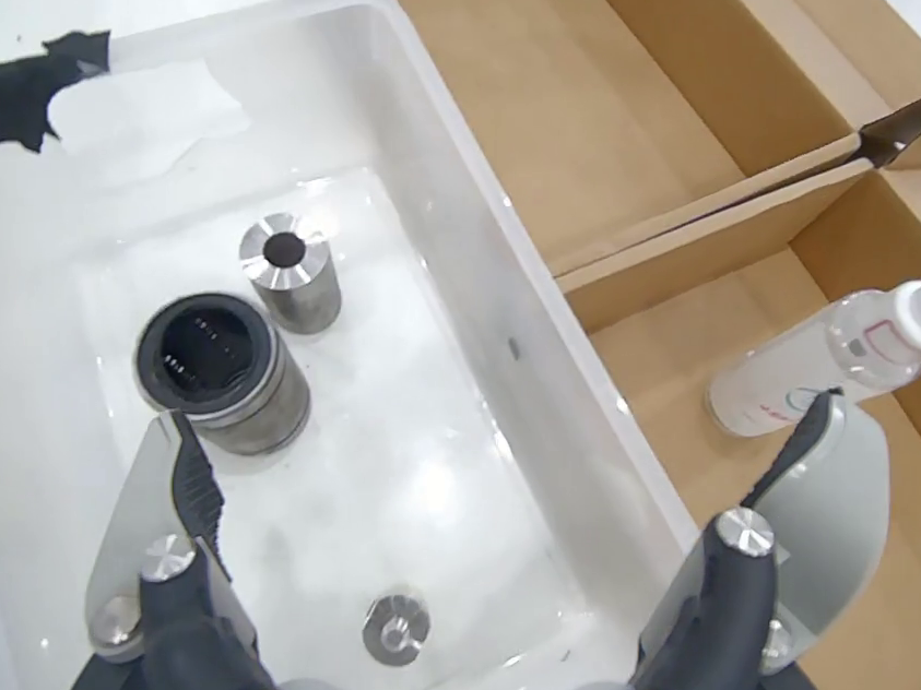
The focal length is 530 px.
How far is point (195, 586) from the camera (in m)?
0.08
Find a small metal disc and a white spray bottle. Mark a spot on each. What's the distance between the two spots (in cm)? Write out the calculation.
Small metal disc: pixel (394, 631), depth ≈ 18.2 cm
White spray bottle: pixel (847, 354), depth ≈ 18.6 cm
Difference across the image ≈ 19.1 cm
Depth difference = 18.6 - 18.2 = 0.4 cm
Straight-line distance = √(difference across the image² + depth difference²) = √(19.1² + 0.4²) = 19.1 cm
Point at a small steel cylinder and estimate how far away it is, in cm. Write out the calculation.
Pixel: (291, 274)
Opposite edges: (261, 220), (329, 325)
Span in the image = √((329 - 261)² + (325 - 220)²) = 125 px
Physical span ≈ 5.6 cm
Distance from the camera = focal length × physical span / span in the image = 530 × 5.6 / 125 = 23.7 cm
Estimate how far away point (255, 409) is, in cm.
18.8
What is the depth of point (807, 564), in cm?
8.3
